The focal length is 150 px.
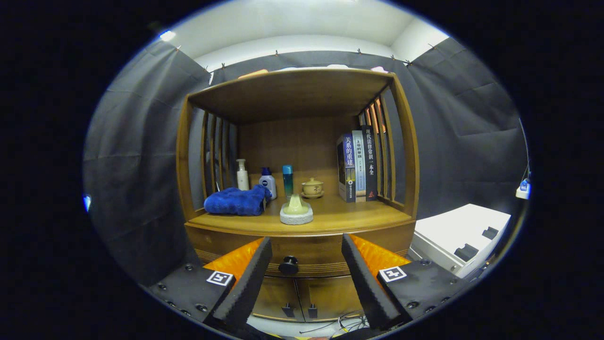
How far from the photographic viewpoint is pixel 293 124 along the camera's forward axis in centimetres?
67.3

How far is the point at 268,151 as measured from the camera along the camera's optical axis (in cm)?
68.6

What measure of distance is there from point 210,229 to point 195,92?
443 millimetres

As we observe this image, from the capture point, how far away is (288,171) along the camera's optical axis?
603mm

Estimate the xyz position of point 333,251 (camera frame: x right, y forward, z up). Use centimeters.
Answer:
(5.7, 27.6, -17.7)

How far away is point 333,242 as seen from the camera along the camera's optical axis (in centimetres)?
27.5

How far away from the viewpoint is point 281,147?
0.682 m

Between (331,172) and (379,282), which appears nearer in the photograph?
(379,282)

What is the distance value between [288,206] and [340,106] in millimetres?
451

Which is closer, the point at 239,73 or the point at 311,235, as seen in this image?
the point at 311,235

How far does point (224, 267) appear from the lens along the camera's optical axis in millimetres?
80

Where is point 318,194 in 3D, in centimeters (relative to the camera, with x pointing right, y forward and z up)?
(4.9, 59.7, -8.1)

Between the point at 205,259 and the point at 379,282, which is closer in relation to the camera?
the point at 379,282

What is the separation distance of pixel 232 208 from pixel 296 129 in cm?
47.8

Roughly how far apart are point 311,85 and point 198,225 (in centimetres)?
52.8

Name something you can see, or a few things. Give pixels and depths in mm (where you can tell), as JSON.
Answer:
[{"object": "lidded cup", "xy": [312, 187], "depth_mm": 587}, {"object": "blue towel", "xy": [234, 200], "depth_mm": 382}, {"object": "drawer", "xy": [306, 252], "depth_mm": 280}, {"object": "white box", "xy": [465, 235]}]

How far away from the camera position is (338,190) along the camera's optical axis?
0.675 m

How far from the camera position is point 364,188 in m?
0.485
